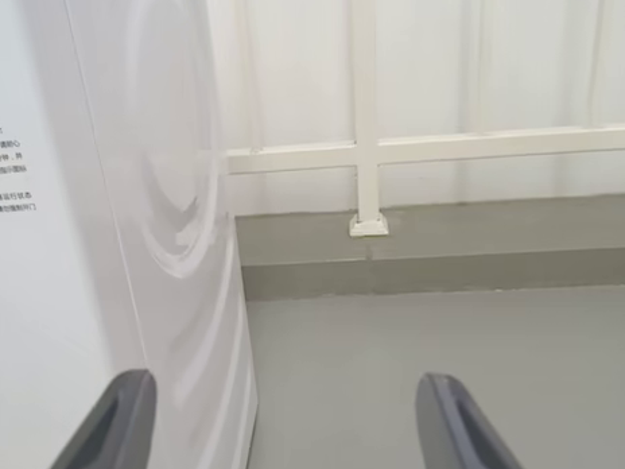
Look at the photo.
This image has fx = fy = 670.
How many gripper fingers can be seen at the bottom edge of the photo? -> There are two gripper fingers.
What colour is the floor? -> Grey
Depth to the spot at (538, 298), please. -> 1.188 meters
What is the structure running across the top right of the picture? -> It is a railing with upright bars and a horizontal rail.
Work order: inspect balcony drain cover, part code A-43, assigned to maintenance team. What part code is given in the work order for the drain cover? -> The part code is A-43.
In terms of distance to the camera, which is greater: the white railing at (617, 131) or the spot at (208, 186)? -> the white railing at (617, 131)
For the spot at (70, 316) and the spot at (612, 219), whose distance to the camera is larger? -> the spot at (612, 219)
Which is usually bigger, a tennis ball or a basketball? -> A basketball is bigger than a tennis ball.
